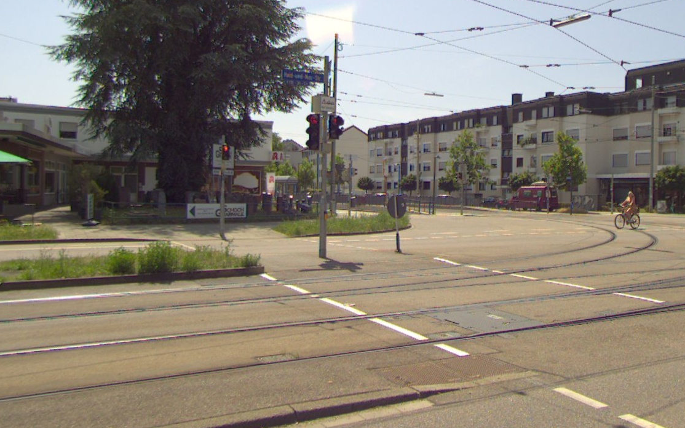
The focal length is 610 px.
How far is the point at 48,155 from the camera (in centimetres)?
4032

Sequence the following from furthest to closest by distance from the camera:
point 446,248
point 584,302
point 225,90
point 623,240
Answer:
point 225,90
point 623,240
point 446,248
point 584,302

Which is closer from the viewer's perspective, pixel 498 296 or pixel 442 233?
pixel 498 296

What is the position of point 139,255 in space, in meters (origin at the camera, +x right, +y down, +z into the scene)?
(-3.43, 0.66, 10.59)

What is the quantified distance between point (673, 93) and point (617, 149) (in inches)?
489

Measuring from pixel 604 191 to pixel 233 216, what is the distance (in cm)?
5090

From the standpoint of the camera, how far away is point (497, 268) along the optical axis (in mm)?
12067

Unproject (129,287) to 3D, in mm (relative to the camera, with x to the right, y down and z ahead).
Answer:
(-3232, 1068, 9542)

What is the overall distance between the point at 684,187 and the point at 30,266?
62384mm

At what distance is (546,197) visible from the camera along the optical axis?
59.3 meters

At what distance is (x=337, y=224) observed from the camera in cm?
2495

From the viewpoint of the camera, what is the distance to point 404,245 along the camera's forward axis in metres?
16.6

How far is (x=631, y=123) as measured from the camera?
205ft

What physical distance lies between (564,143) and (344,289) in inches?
2069

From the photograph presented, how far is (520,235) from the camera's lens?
68.5 feet

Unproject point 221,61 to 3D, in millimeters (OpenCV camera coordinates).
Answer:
(-5841, -7153, 29589)

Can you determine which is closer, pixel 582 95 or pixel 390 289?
pixel 390 289

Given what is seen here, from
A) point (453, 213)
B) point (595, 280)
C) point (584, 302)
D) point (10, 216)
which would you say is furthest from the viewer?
point (453, 213)

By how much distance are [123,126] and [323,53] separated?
11391 millimetres

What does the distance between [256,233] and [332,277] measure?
1153 centimetres

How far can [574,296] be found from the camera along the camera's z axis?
29.3 feet

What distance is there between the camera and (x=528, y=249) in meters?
15.8

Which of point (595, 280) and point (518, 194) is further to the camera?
point (518, 194)
